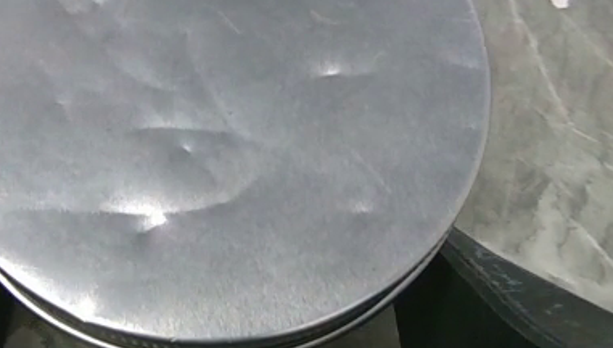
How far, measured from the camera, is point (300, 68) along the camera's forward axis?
97 mm

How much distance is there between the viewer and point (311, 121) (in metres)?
0.094

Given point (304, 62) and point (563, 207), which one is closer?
point (304, 62)

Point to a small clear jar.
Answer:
[200,94]

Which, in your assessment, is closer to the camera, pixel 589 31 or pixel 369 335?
pixel 369 335

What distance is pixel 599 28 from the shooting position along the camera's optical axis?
20.7 cm

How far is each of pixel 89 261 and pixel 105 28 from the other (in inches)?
1.30

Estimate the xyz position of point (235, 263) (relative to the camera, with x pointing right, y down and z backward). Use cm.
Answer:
(-0.9, 1.1, -8.7)

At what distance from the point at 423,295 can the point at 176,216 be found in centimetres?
5.6

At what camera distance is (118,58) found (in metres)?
0.093

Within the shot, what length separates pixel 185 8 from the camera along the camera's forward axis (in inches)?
3.83

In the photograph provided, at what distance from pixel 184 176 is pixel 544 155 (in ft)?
0.406

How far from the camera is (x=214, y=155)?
91mm

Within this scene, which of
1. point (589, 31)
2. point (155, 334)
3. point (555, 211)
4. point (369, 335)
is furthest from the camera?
point (589, 31)

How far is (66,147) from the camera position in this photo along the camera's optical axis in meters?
0.088

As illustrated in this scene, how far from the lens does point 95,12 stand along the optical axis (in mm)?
95

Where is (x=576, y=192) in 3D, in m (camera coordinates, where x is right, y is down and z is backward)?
(0.068, 0.004, -0.183)
